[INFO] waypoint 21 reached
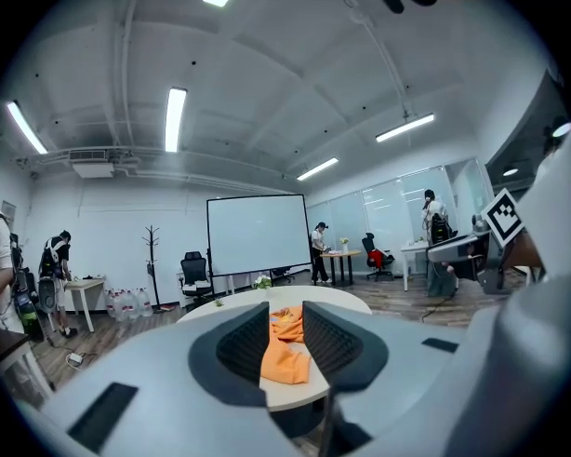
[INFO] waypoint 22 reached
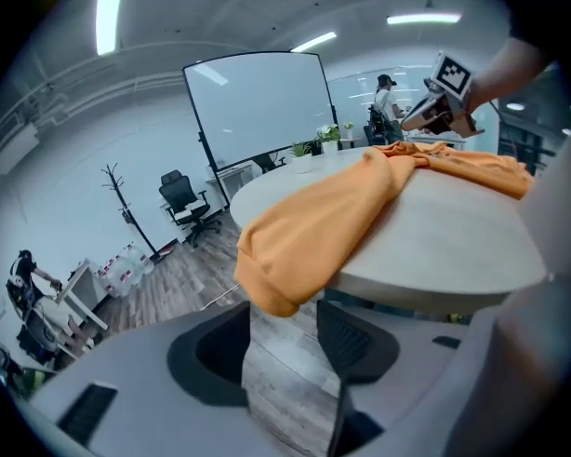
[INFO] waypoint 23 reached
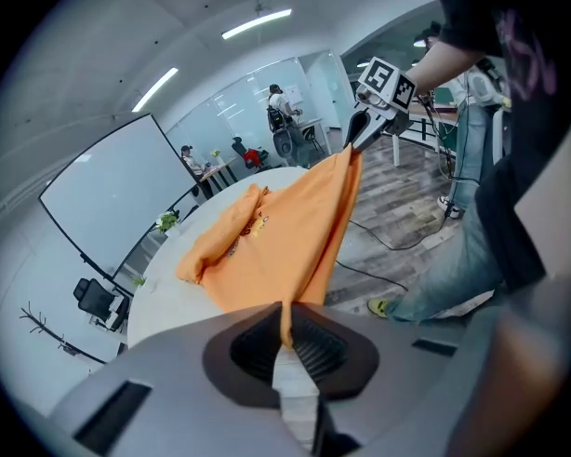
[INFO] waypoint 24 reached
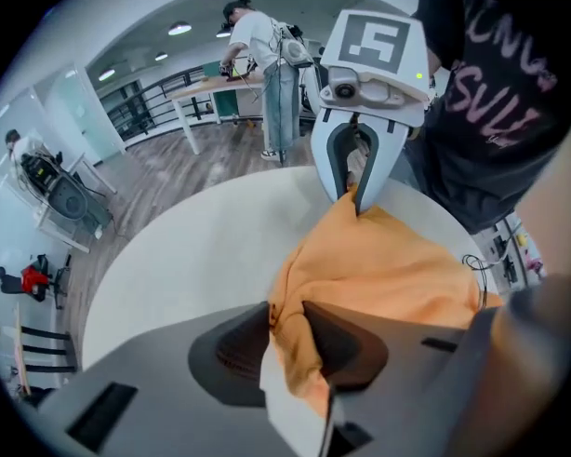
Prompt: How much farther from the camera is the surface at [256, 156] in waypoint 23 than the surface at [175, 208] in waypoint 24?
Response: 9.3 ft

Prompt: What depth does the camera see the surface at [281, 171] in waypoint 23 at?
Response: about 2.1 ft

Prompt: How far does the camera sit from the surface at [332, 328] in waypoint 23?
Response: about 0.2 ft

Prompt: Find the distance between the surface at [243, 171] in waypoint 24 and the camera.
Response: about 4.4 ft

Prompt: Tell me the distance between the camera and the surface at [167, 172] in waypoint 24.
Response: about 4.4 ft

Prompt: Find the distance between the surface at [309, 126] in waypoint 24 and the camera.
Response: about 6.1 ft

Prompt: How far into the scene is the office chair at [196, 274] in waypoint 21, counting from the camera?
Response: about 8.2 ft

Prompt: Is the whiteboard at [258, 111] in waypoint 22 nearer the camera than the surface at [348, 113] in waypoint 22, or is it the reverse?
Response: the whiteboard at [258, 111] in waypoint 22

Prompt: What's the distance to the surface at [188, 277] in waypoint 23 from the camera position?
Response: about 1.0 ft

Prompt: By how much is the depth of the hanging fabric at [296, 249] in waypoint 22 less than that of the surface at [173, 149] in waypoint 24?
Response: 4.8 ft

